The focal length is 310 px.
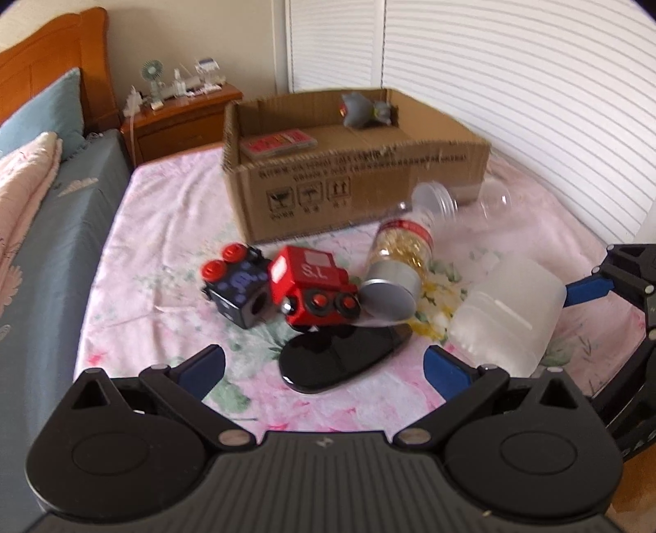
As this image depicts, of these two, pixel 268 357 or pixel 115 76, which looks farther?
pixel 115 76

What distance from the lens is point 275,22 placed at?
1075 millimetres

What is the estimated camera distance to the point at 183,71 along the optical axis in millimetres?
1055

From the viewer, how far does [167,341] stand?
0.197m

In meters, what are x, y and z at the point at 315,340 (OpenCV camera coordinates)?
(-0.006, 0.040, 0.186)

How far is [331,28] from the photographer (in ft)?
2.750

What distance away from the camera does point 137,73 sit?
93.4cm

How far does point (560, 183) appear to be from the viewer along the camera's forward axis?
41.2cm

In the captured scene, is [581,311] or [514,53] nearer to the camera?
[581,311]

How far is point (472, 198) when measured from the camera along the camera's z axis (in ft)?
0.960

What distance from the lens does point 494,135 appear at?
50.5 cm

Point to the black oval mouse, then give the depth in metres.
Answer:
[340,361], 0.176 metres

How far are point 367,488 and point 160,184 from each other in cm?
41.3

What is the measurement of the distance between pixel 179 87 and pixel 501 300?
1344 mm

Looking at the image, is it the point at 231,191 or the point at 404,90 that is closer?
the point at 231,191

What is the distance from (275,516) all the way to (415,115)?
44.1 centimetres

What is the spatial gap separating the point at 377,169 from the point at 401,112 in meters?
0.234

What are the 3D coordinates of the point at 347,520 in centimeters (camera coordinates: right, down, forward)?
(0.4, 4.0, 3.8)
